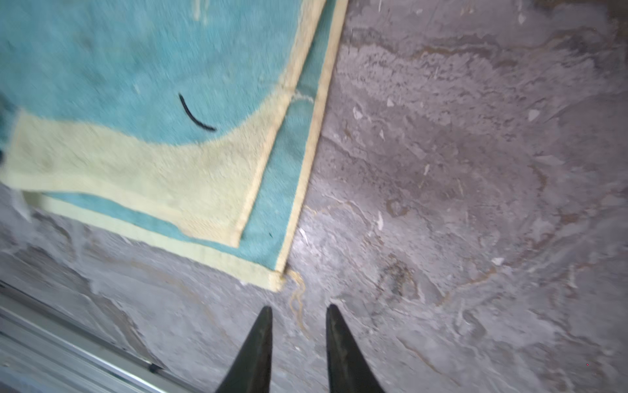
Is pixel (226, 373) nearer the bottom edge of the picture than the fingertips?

yes

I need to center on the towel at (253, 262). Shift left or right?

left

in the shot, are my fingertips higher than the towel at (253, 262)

no

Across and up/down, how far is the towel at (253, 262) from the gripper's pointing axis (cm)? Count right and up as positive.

(-3.5, -3.7)

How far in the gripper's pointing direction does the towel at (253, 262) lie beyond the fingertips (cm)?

7.1

